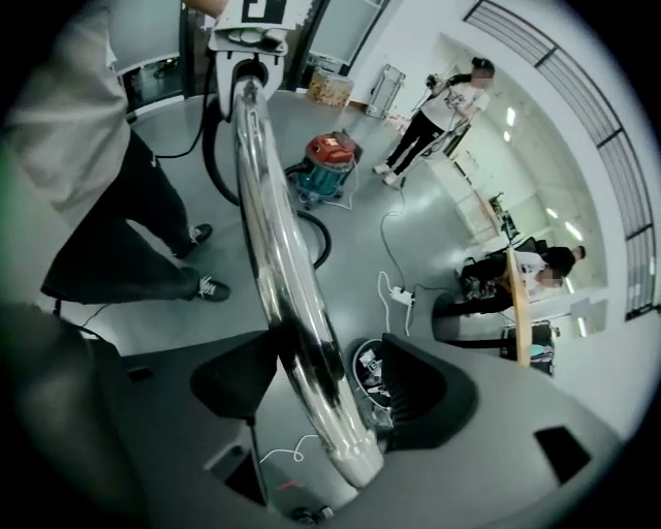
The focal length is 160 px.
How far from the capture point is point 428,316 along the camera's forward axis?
1213mm

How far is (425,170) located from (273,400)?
363.8 centimetres

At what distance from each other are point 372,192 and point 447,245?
49.76 inches

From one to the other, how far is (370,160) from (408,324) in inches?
72.56

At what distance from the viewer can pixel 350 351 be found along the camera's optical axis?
87.8 cm

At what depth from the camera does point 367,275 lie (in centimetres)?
110.7

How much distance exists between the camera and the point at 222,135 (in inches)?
42.38

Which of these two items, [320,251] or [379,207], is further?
[379,207]

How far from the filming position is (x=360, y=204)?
1.344 metres

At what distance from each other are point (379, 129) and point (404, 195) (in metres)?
1.791

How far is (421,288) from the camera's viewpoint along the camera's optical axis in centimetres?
128.7

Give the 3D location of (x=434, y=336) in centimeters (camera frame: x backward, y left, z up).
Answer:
(-116.6, -97.4, -70.5)

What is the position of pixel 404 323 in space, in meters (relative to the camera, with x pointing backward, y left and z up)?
(-1.091, -0.605, -0.510)

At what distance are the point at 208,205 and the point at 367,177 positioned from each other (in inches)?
58.44

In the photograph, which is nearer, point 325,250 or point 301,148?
point 325,250

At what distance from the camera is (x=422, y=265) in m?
1.398

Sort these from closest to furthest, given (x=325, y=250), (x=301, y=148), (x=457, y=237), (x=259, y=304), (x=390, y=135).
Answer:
(x=259, y=304) < (x=325, y=250) < (x=301, y=148) < (x=457, y=237) < (x=390, y=135)

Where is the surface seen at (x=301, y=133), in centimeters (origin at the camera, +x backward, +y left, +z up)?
(-144.7, 27.7, 136.9)

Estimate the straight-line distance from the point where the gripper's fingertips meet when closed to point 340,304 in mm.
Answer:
891

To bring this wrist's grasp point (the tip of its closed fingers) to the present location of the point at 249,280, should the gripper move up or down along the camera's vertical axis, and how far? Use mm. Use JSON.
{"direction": "down", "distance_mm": 70}

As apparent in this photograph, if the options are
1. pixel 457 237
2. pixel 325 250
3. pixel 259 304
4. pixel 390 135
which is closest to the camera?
pixel 259 304

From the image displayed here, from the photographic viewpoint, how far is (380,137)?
7.210 feet

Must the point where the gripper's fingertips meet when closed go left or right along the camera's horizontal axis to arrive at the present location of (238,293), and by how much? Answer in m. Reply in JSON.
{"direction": "left", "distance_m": 0.465}

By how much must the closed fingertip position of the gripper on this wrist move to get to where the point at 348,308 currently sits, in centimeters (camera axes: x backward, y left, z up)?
(-86.5, -14.9, -26.8)

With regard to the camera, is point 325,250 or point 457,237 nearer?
point 325,250

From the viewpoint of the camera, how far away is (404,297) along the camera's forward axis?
3.734 feet

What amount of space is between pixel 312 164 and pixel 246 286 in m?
0.810
